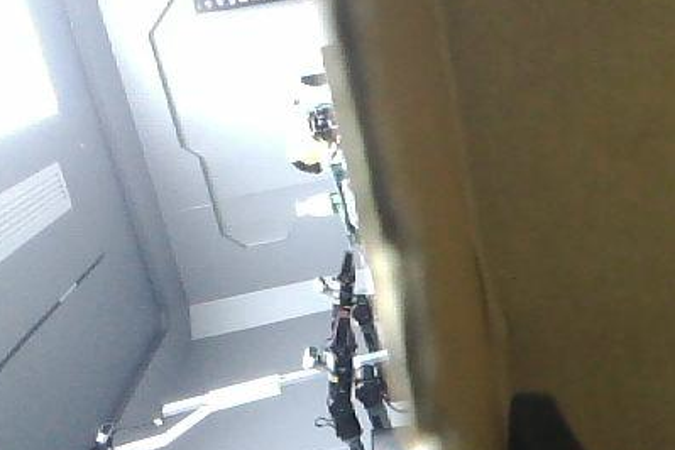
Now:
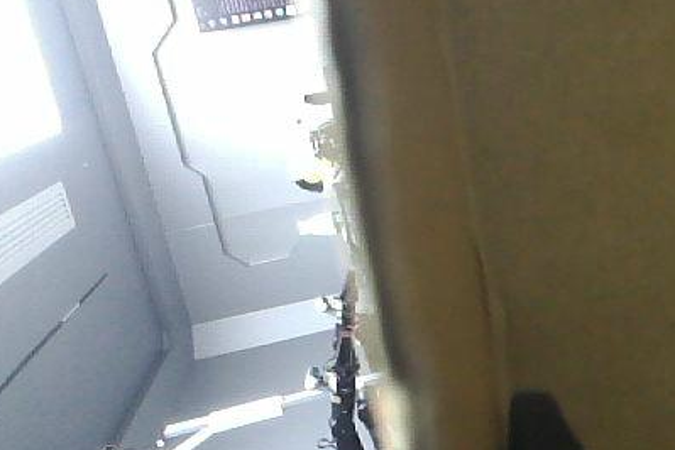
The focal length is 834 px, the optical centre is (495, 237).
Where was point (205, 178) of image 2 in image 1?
[202, 159]
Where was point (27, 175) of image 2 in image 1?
[24, 155]
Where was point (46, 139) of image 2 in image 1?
[42, 121]
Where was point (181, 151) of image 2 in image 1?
[178, 133]
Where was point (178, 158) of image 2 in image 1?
[175, 139]
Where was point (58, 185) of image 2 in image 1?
[55, 166]
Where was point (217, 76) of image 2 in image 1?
[214, 57]
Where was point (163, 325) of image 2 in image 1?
[161, 306]
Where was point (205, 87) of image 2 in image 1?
[202, 67]
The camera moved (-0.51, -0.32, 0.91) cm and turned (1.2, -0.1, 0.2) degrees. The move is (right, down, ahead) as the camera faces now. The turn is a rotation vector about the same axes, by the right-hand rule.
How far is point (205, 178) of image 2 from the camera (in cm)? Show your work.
Match in image 1: (202, 159)
Lens distortion: small
With the camera's turn undone = (202, 159) rotated by (-1.2, 0.1, -0.2) degrees = (204, 178)
Shift in x = 204 - 205 = -1 px, too small to triangulate
Depth: about 416.5 cm
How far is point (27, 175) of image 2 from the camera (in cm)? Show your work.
Match in image 1: (24, 155)
Lens distortion: small
With the camera's turn undone = (24, 155) rotated by (-1.2, 0.1, -0.2) degrees = (27, 174)
Shift in y = 174 - 175 = -1 px, too small to triangulate
Depth: about 333.6 cm
